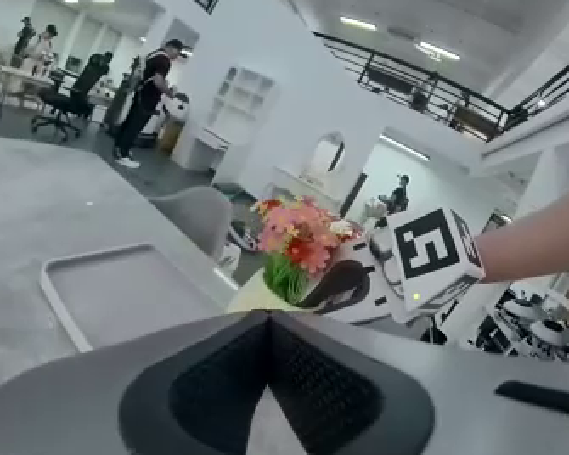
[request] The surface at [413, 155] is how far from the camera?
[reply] The surface at [413, 155] sits about 4.769m away.
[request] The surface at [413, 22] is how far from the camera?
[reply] The surface at [413, 22] sits about 4.703m away.
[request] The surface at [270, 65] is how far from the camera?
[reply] The surface at [270, 65] sits about 3.354m away.
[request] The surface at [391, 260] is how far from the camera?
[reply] The surface at [391, 260] sits about 0.250m away.
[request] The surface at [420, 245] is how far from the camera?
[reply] The surface at [420, 245] sits about 0.219m away.
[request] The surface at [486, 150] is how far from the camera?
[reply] The surface at [486, 150] sits about 3.647m away.
